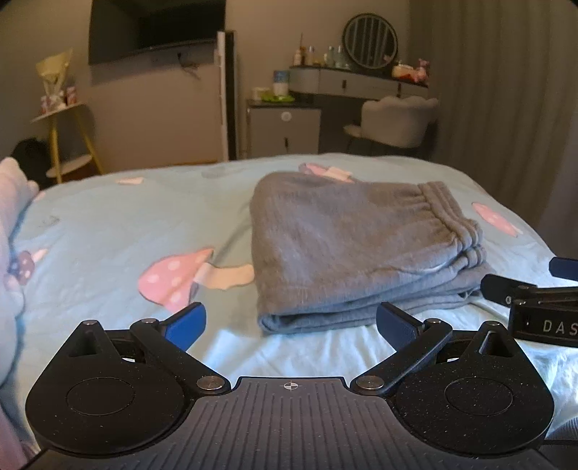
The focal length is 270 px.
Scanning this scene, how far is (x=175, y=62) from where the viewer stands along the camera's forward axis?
1389 mm

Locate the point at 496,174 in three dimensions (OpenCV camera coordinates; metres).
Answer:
(1.037, -0.351, 1.081)

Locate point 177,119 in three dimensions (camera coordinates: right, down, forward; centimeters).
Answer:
(-78.3, -83.6, 159.7)

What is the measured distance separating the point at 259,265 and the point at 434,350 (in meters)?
0.22

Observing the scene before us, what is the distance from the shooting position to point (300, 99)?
1.48m

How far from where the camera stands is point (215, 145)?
5.748 feet

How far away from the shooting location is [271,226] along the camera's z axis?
1.036ft

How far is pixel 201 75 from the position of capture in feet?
4.88

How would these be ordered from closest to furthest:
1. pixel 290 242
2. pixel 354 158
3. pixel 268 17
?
1. pixel 290 242
2. pixel 354 158
3. pixel 268 17

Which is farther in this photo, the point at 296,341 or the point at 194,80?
the point at 194,80

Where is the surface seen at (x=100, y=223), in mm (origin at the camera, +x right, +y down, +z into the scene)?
(-334, -34, 386)

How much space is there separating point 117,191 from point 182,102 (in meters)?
1.41

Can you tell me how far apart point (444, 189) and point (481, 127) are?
1.19 m

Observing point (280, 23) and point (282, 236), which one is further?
point (280, 23)

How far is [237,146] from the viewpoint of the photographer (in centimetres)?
155.9

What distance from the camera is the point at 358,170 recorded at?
1.991 feet

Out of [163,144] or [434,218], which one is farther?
[163,144]

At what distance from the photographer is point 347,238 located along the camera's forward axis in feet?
1.09

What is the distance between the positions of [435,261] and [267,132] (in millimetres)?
1321

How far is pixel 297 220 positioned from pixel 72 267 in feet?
1.08

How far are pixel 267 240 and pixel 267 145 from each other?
1265mm

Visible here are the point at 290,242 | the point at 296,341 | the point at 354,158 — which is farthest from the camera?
the point at 354,158

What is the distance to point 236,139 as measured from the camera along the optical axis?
1540 millimetres
